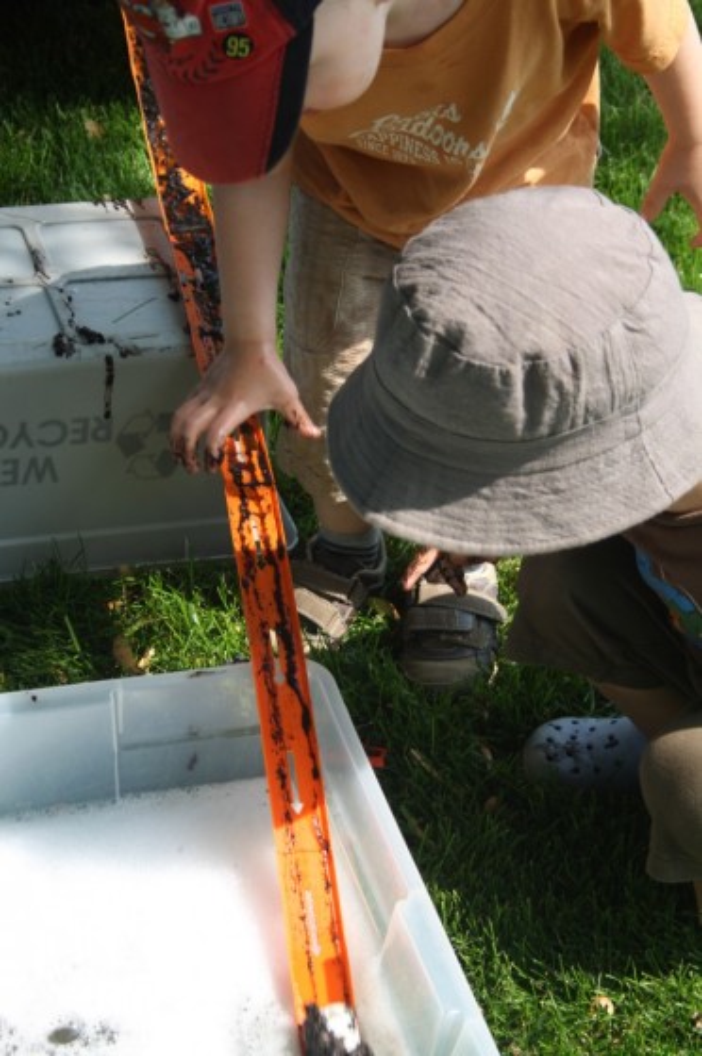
Q1. Length of the straight line joining the grey sandal at (451, 630) and the orange plastic track at (261, 602) in cm? No need to be exact.
A1. 28

Q2. What's the depth to the orange plastic track in cm? No need to be exact.
A2. 164

Q3. In the actual world, the surface at (635, 655) is how far from the khaki shorts at (325, 325) in cm? No need to be exact.
A3. 37

Q4. How far does the grey sandal at (451, 630) lie from the point of view of this shot in cm? No need to be exact.
A4. 187

Q5. What's nearer the camera in this picture, the surface at (57, 180) or the surface at (306, 676)?
A5. surface at (306, 676)

